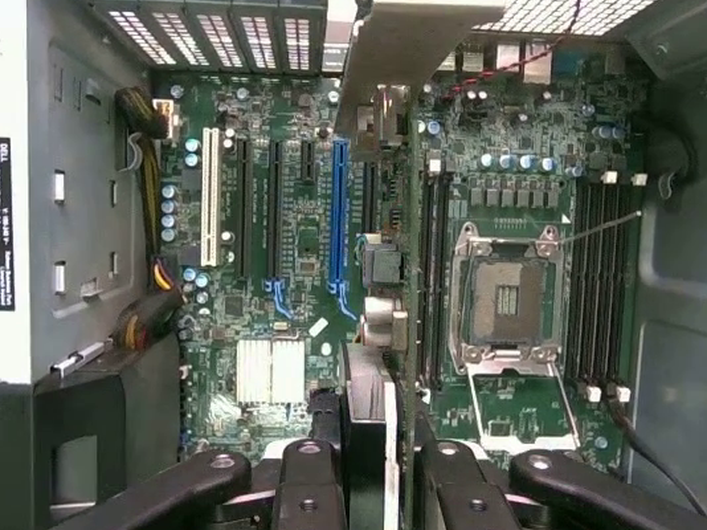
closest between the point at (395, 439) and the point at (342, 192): The point at (395, 439).
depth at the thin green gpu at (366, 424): 12 centimeters.
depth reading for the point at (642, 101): 35 centimeters.
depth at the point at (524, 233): 35 centimeters.
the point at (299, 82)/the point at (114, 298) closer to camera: The point at (114, 298).
